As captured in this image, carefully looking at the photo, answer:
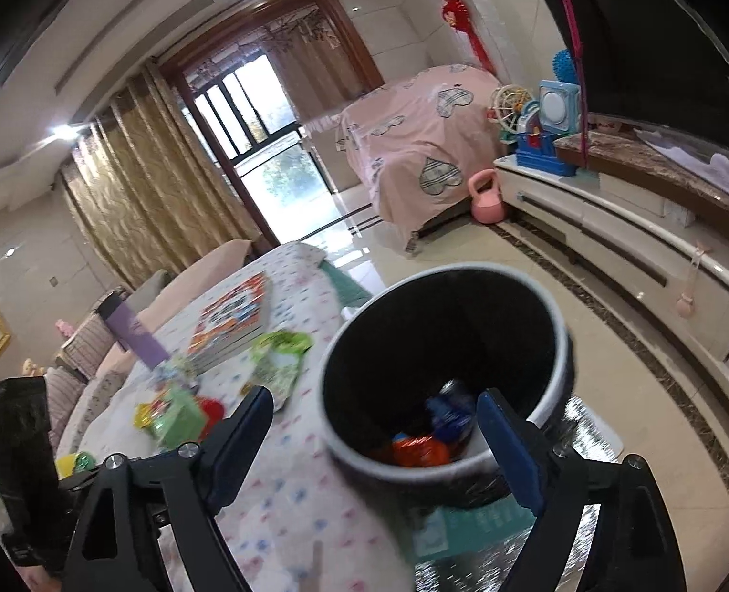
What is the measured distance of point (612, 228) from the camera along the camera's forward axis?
0.566m

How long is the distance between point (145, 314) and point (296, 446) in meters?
2.179

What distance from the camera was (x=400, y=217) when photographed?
1.346 meters

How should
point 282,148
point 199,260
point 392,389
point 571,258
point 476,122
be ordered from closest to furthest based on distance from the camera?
point 392,389 < point 571,258 < point 476,122 < point 199,260 < point 282,148

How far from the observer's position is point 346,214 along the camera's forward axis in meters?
2.566

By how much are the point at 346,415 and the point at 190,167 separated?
2.339 meters

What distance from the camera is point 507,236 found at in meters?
1.189

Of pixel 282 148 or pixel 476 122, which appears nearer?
pixel 476 122

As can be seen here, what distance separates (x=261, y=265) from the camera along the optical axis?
667 mm

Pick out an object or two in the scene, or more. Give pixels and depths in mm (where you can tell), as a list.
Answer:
- low cabinet [628, 231]
- purple bottle [132, 330]: 452 mm
- orange wrapper [421, 450]
- blue wrapper [450, 414]: 287 mm

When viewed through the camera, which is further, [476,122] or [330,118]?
[330,118]

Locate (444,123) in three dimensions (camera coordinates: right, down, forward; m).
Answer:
(0.362, -0.800, 1.150)

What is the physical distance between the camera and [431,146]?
1.211 m

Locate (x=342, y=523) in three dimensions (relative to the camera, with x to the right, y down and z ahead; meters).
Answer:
(-0.016, 0.153, 0.155)

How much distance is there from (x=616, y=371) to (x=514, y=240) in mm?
761

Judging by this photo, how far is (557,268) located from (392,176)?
2.667 feet

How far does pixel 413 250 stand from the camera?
4.798 feet

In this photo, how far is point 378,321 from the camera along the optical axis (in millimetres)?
298
